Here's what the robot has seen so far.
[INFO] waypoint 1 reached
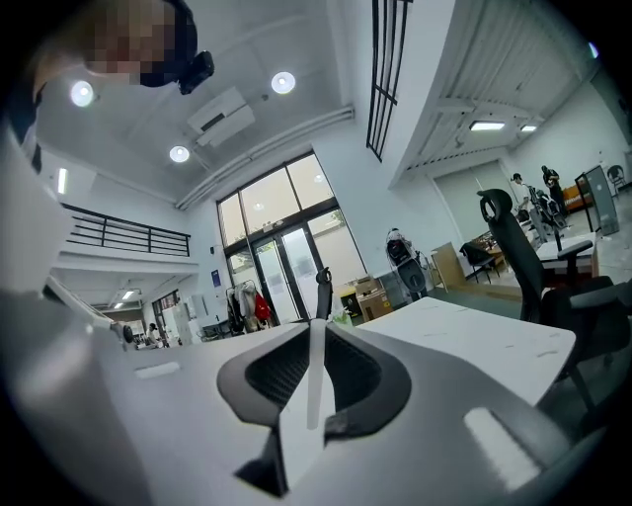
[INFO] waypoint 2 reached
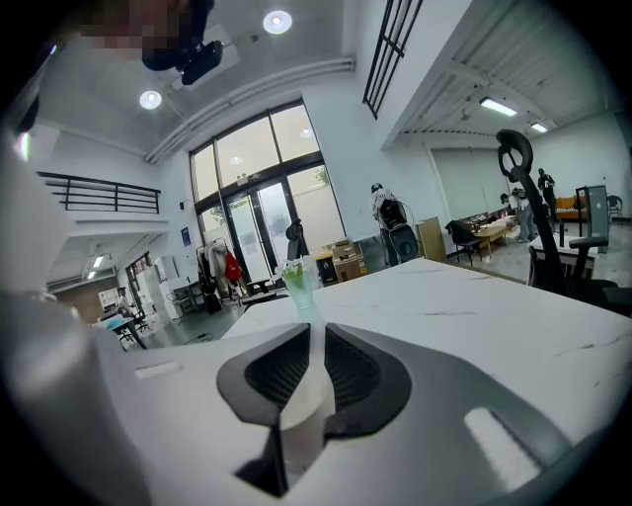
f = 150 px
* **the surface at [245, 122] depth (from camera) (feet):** 9.5
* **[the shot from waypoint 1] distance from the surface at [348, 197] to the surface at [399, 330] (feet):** 10.3
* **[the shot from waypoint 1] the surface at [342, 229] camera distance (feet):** 11.3
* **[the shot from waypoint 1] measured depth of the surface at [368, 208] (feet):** 10.1
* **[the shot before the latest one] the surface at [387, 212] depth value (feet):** 9.7
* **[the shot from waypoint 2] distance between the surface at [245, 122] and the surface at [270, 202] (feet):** 7.9
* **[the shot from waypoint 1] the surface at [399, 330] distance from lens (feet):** 1.6
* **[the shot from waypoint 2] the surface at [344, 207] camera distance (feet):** 9.2
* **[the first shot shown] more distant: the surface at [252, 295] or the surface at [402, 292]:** surface at [252, 295]
